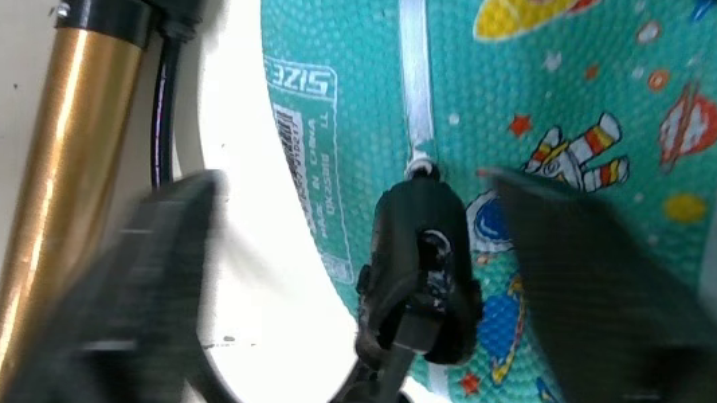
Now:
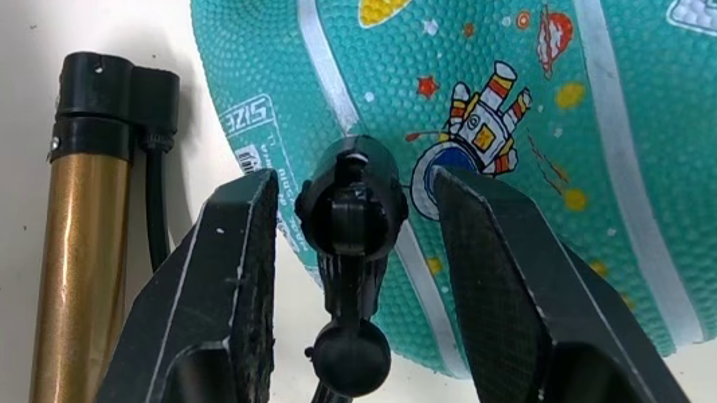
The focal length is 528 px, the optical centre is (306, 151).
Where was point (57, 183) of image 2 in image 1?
[58, 56]
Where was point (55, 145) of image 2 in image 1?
[64, 13]
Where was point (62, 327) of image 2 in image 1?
[43, 215]
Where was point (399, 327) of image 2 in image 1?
hidden
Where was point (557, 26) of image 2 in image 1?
[704, 117]
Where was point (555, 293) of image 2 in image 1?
on the gripper
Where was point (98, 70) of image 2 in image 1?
out of view
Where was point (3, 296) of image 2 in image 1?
out of view
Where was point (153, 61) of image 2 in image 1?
out of view
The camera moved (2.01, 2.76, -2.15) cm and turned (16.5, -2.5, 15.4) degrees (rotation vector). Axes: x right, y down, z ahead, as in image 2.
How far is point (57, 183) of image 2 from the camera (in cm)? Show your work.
Same point in image 1: (58, 56)
Lens distortion: small
With the camera's turn undone = (58, 56) rotated by (-16.5, 2.5, -15.4) degrees = (88, 273)
Disparity in y = 273 − 183 = 90 px
Pixels from centre = 273 − 151 = 122 px
Depth = (focal length × move down − pixels from centre × move ahead) ÷ disparity = (528 × 2.76 − 122 × (-2.15)) ÷ 90 = (1457.28 − (-262.3)) ÷ 90 = 1719.58 ÷ 90 = 19.1 cm
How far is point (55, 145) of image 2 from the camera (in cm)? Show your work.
Same point in image 1: (64, 13)
Lens distortion: small
With the camera's turn undone = (64, 13) rotated by (-16.5, 2.5, -15.4) degrees = (88, 231)
Disparity in y = 231 − 145 = 86 px
Pixels from centre = 231 − 151 = 80 px
Depth = (focal length × move down − pixels from centre × move ahead) ÷ disparity = (528 × 2.76 − 80 × (-2.15)) ÷ 86 = (1457.28 − (-172)) ÷ 86 = 1629.28 ÷ 86 = 18.9 cm
